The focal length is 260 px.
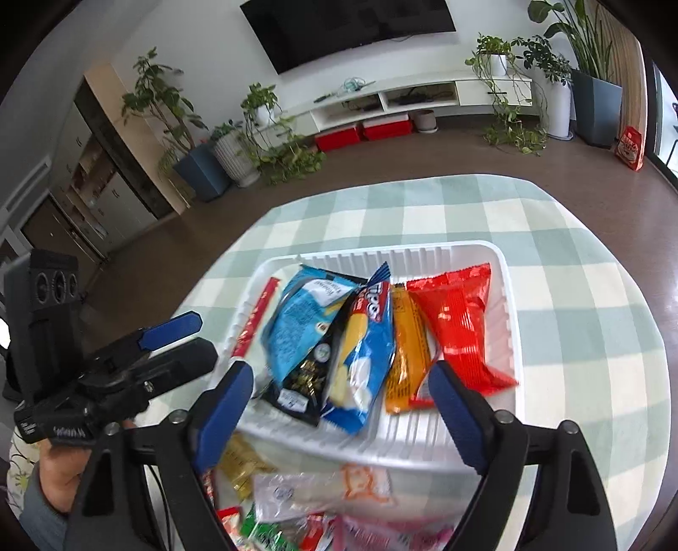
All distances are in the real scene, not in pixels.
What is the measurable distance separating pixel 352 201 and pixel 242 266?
186mm

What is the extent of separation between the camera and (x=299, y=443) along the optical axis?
0.531ft

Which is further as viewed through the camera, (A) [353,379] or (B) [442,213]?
(B) [442,213]

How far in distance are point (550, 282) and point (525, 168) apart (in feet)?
4.00

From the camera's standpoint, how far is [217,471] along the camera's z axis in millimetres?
188

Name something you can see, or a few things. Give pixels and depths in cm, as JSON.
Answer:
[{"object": "blue packet", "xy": [365, 360], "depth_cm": 17.6}, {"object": "orange wrapper", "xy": [405, 360], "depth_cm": 18.1}]

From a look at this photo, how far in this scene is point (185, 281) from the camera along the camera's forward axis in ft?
4.71

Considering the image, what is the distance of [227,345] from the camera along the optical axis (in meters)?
0.24

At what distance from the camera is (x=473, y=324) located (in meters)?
0.16

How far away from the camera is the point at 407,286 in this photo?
0.717 ft

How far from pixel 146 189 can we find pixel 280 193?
1.88 meters

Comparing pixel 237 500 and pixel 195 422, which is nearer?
pixel 195 422

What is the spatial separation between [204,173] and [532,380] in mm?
2309

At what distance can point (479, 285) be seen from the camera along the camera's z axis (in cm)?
17.9

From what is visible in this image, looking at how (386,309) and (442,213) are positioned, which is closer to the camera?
(386,309)

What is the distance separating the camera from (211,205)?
2004mm

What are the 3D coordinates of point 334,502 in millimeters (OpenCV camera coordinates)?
(-4, 144, 136)

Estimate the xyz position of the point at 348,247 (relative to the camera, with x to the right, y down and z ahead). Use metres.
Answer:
(0.010, -0.053, 0.306)
